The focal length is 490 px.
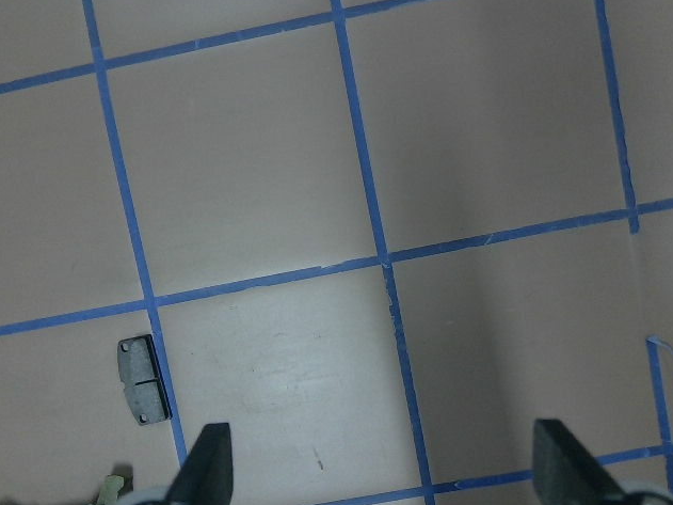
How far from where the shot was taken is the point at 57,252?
50.2 centimetres

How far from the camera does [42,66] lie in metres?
0.49

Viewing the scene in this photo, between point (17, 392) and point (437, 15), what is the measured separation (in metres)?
0.57

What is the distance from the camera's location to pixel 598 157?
470 millimetres

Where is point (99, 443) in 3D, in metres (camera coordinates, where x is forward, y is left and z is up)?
(0.513, 0.245, -0.198)

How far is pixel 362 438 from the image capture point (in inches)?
19.69

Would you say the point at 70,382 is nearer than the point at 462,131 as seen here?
No

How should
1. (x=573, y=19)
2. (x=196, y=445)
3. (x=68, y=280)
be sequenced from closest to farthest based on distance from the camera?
(x=196, y=445) < (x=573, y=19) < (x=68, y=280)

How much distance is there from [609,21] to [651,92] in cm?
7.8

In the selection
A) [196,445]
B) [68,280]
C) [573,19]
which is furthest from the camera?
[68,280]

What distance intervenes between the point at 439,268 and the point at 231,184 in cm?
22.1

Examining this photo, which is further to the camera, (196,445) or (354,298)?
(354,298)

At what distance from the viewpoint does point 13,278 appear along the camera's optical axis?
506 millimetres

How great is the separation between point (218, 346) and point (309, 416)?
0.12m

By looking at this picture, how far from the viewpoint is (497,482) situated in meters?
0.50

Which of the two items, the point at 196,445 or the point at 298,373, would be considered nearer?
the point at 196,445

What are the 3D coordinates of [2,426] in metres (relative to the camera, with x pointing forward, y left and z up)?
(0.517, 0.349, -0.182)

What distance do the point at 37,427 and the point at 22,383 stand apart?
0.159 feet

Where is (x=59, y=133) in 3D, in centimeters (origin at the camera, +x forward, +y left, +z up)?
(49.4, 27.6, 11.8)

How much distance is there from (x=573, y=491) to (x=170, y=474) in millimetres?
486

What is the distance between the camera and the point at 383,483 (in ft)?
1.65

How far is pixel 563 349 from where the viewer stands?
1.589ft

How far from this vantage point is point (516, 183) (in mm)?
476
